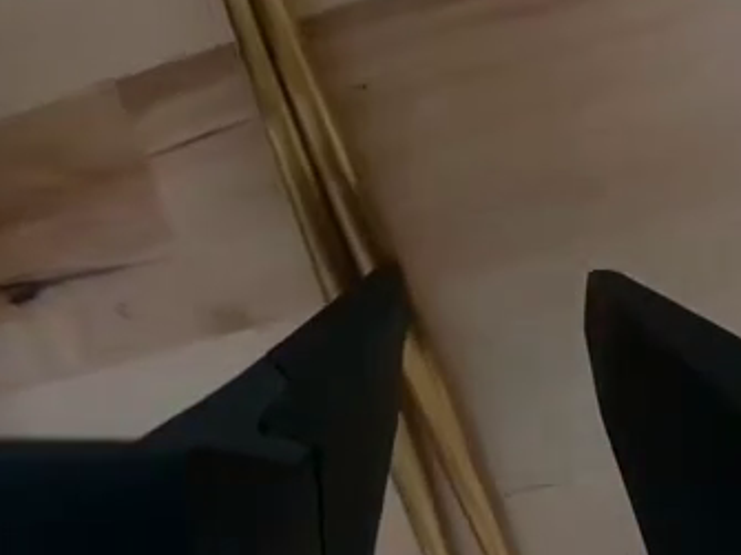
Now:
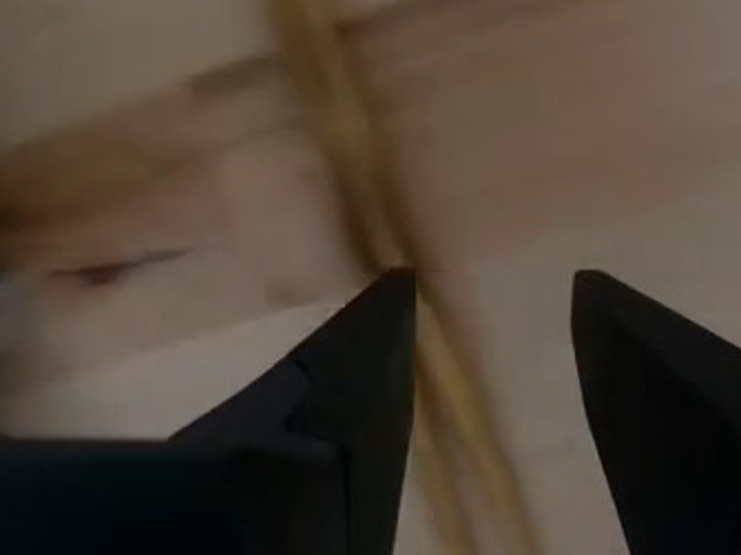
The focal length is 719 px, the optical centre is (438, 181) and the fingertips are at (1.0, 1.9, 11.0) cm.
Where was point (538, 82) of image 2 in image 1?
[515, 90]
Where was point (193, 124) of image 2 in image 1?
[128, 127]
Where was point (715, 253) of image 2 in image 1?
[702, 275]
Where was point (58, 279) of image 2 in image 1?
out of view
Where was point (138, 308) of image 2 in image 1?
[61, 329]
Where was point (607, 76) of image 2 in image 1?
[588, 86]
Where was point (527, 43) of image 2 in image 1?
[503, 47]
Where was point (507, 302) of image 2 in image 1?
[484, 322]
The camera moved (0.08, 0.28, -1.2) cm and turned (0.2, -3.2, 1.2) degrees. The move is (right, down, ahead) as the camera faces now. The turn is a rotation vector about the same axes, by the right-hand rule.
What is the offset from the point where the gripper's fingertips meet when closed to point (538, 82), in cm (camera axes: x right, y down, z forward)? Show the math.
Same point in image 1: (515, 90)
Lens distortion: small
Corrected for the turn = (515, 90) rotated by (-0.2, 3.2, -1.2) degrees = (554, 90)
Parallax in x = 554 − 538 = 16 px
Pixels from centre = 554 − 438 = 116 px
Depth = (focal length × move right − pixels from centre × move ahead) / parallax = (719 × 0.08 − 116 × (-1.2)) / 16 = (57.52 − (-139.2)) / 16 = 196.72 / 16 = 12.3 cm
Right of the camera = (x − centre x) × depth / focal length = (538 − 438) × 12.3 / 719 = 1.7 cm
Down from the camera = (y − centre y) × depth / focal length = (82 − 181) × 12.3 / 719 = -1.7 cm
From the fingertips = (right, down, depth) − fingertips = (1.7, -1.7, 12.3) − (1.0, 1.9, 11.0) = (0.7, -3.6, 1.3) cm
Between the fingers? no
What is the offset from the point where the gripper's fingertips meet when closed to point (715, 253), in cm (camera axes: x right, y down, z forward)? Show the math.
Same point in image 1: (702, 275)
Lens distortion: small
Corrected for the turn = (702, 275) rotated by (-0.2, 3.2, -1.2) degrees = (751, 274)
Parallax in x = 751 − 715 = 36 px
Pixels from centre = 751 − 438 = 313 px
Depth = (focal length × move right − pixels from centre × move ahead) / parallax = (719 × 0.08 − 313 × (-1.2)) / 36 = (57.52 − (-375.6)) / 36 = 433.12 / 36 = 12.0 cm
Right of the camera = (x − centre x) × depth / focal length = (715 − 438) × 12.0 / 719 = 4.6 cm
Down from the camera = (y − centre y) × depth / focal length = (253 − 181) × 12.0 / 719 = 1.2 cm
From the fingertips = (right, down, depth) − fingertips = (4.6, 1.2, 12.0) − (1.0, 1.9, 11.0) = (3.6, -0.7, 1.0) cm
Between the fingers? maybe
